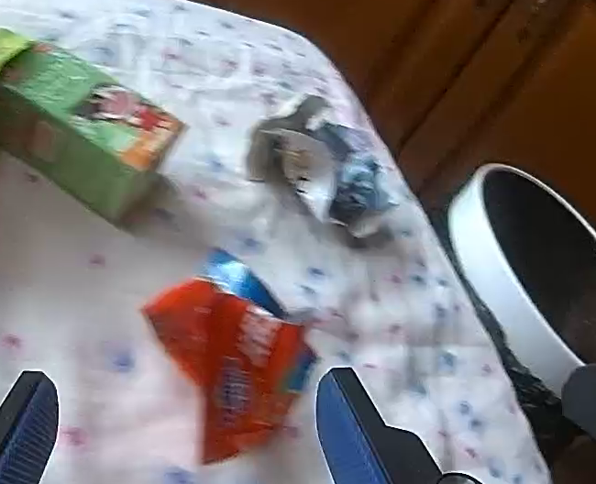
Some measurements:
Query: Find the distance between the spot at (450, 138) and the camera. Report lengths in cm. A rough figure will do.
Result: 80 centimetres
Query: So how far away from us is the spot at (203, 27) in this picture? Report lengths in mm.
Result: 360 millimetres
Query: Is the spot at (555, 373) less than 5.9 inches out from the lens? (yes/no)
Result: no
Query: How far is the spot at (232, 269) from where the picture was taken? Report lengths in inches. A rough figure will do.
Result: 8 inches
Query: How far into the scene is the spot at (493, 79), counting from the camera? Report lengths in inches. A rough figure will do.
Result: 29 inches
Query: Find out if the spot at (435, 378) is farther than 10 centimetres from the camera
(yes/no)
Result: yes
